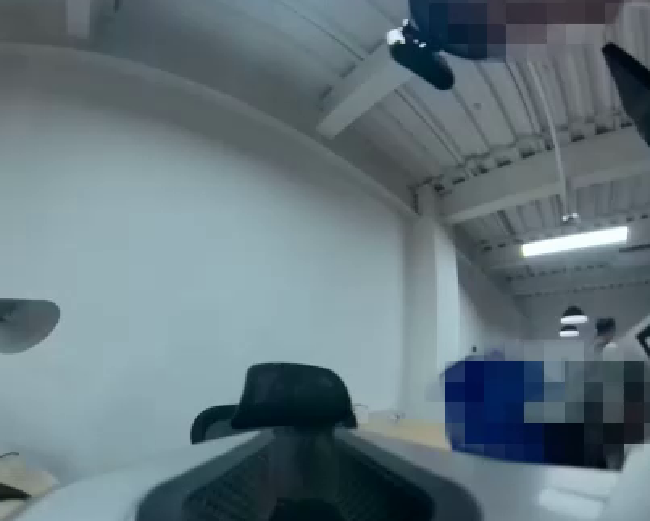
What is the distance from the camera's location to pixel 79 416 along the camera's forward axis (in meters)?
0.521

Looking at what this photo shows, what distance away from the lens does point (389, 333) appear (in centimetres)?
174.2

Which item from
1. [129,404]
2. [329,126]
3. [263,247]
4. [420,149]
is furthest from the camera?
[420,149]

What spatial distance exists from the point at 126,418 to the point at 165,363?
0.291 metres

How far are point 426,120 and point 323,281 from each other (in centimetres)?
158.6

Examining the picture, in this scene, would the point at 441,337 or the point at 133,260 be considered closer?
the point at 133,260

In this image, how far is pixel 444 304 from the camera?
1932mm

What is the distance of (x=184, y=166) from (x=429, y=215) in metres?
2.011

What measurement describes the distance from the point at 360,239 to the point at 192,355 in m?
1.298

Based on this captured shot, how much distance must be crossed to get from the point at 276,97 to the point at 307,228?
877mm

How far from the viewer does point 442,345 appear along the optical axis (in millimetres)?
1792

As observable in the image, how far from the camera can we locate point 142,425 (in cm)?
67.1

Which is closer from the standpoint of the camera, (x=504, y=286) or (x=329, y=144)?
(x=329, y=144)

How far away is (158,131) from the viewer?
3.274 feet

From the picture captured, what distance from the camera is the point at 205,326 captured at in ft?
3.150

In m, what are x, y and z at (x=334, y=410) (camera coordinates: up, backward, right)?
(-0.402, -0.578, 0.037)

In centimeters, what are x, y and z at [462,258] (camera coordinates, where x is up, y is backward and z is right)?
(7.0, -289.3, 167.9)

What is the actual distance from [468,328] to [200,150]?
10.320 feet

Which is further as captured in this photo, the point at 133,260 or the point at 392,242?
the point at 392,242

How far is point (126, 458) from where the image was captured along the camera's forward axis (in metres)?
0.575

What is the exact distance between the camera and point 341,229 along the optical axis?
163.3 cm

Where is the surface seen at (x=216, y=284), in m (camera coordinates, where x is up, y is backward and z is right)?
(-0.099, -1.041, -0.492)

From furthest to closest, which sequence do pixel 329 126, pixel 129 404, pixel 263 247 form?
pixel 329 126, pixel 263 247, pixel 129 404
